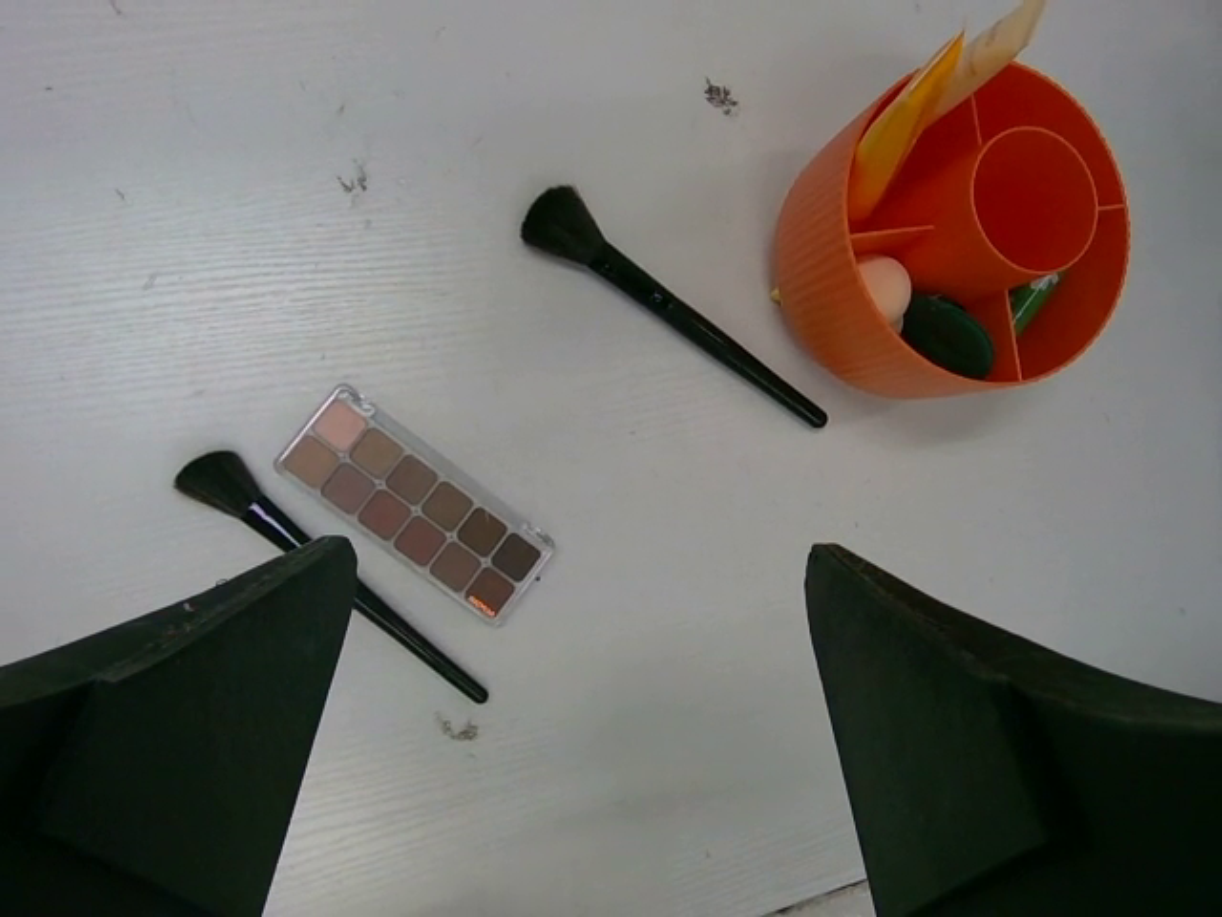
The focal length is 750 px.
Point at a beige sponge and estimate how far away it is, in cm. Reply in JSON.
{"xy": [883, 287], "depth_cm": 33.0}
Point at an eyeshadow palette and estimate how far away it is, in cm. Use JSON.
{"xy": [417, 505], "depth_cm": 35.7}
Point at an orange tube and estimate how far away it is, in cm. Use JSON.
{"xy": [911, 115], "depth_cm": 29.3}
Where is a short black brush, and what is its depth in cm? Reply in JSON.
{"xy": [239, 493], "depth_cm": 33.5}
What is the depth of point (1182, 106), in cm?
46.5
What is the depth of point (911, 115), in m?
0.293
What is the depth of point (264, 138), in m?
0.348
